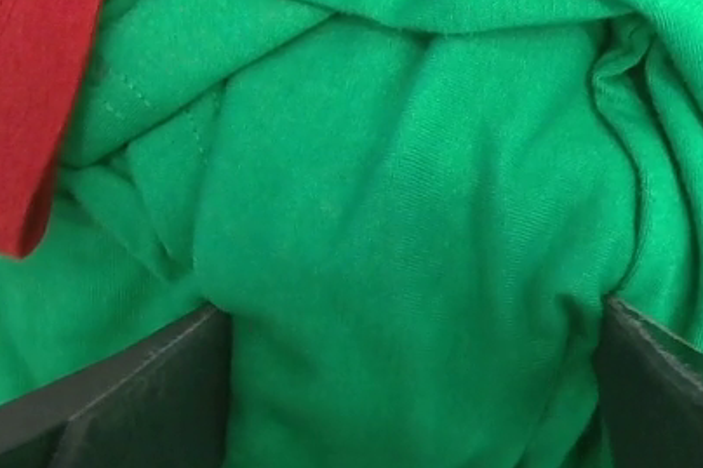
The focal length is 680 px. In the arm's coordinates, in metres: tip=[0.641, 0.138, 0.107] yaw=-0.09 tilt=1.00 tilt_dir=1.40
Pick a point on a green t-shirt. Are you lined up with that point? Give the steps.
Green t-shirt: pixel (465, 63)
Spot straight below the gripper: (417, 310)
Error right in the image: about 0.007 m
Error up in the image: about 0.047 m
Image right, in the arm's axes = (cos(yaw), sin(yaw)) = (cos(-0.09), sin(-0.09)) = (0.996, -0.090)
Image up, in the arm's axes = (-sin(yaw), cos(yaw)) = (0.090, 0.996)
Move = error right * image right + error up * image up = 0.007 * (0.996, -0.090) + 0.047 * (0.090, 0.996) = (0.011, 0.046) m
Goal = tip + move = (0.641, 0.138) + (0.011, 0.046) = (0.652, 0.184) m
Length of the move = sqrt(0.011^2 + 0.046^2) = 0.047 m
Lined up (within 0.02 m)? 0.047 >= 0.02, so no
